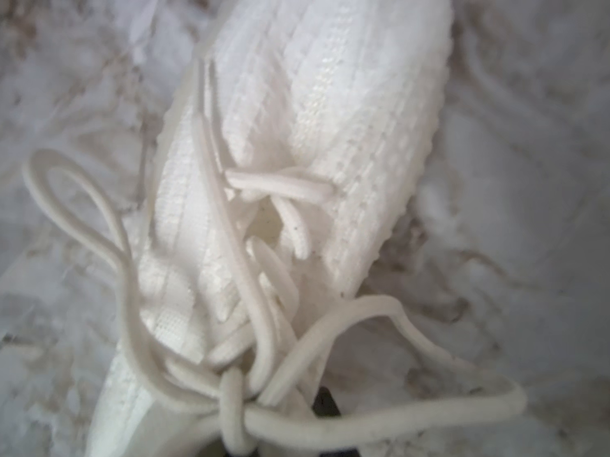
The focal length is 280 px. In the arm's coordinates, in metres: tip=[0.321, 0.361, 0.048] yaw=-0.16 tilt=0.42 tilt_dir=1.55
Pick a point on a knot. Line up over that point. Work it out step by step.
Knot: pixel (239, 444)
Spot straight below the gripper: (298, 361)
Offset right in the picture ≈ -0.009 m
Offset up in the picture ≈ 0.016 m, after correcting for the viewing angle (in raw pixels, the point is below the landing spot)
Picture right, in the arm's axes = (cos(yaw), sin(yaw)) = (cos(-0.16), sin(-0.16)) = (0.987, -0.159)
Picture up, in the arm's axes = (-sin(yaw), cos(yaw)) = (0.159, 0.987)
Move = offset right * picture right + offset up * picture up = -0.009 * (0.987, -0.159) + 0.016 * (0.159, 0.987) = (-0.006, 0.017) m
Goal = tip + move = (0.321, 0.361) + (-0.006, 0.017) = (0.315, 0.378) m
Distance to move = sqrt((-0.006)^2 + 0.017^2) = 0.018 m
Lined up to begin with (within 0.02 m)? 0.018 < 0.02, so yes
